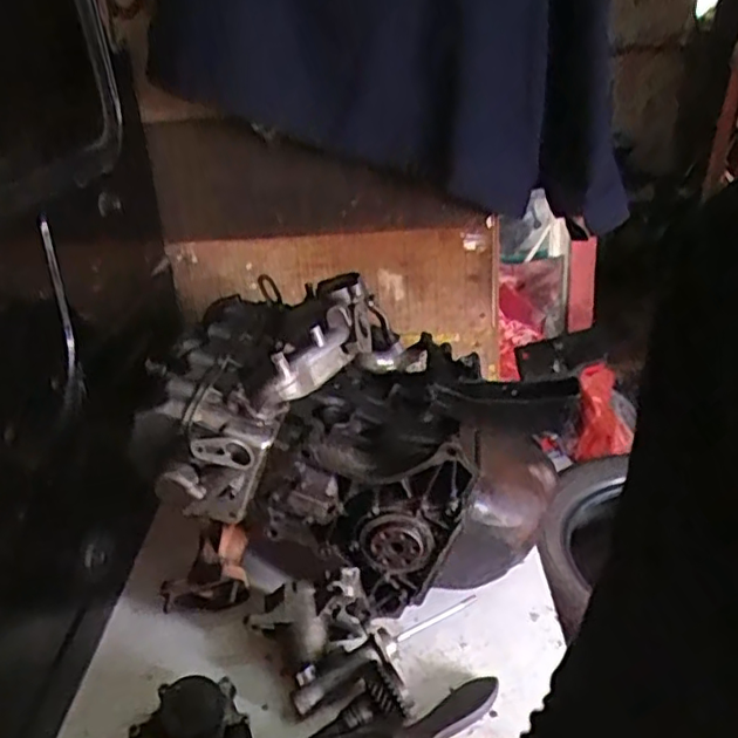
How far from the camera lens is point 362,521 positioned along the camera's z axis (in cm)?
81.6

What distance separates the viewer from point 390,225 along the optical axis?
3.598 feet

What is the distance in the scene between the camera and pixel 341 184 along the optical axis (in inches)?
51.30

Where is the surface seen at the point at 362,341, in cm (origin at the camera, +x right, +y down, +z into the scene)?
(-0.8, -3.2, 85.2)

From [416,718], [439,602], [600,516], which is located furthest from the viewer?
[600,516]

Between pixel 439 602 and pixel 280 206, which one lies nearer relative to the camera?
pixel 439 602

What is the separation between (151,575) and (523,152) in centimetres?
79.8

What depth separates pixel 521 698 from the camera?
2.587ft

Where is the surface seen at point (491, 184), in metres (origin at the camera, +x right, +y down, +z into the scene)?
(0.183, -0.276, 1.086)

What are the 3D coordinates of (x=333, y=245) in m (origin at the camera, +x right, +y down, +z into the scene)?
(-0.056, -0.192, 1.129)

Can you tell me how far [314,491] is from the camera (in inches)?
31.89

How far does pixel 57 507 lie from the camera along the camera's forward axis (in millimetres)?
887

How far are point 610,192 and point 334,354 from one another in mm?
520

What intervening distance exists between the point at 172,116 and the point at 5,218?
1.371 ft

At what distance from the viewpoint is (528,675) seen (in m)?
0.814

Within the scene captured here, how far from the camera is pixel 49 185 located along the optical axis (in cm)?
82.2

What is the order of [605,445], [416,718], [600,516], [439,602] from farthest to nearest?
1. [605,445]
2. [600,516]
3. [439,602]
4. [416,718]

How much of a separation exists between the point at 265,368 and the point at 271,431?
11.8cm

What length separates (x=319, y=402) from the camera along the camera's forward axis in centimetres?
88.6

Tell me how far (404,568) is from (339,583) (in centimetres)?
7.8

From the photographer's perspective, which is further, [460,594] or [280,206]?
[280,206]

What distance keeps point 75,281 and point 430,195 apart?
22.15 inches

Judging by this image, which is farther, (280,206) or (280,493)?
(280,206)
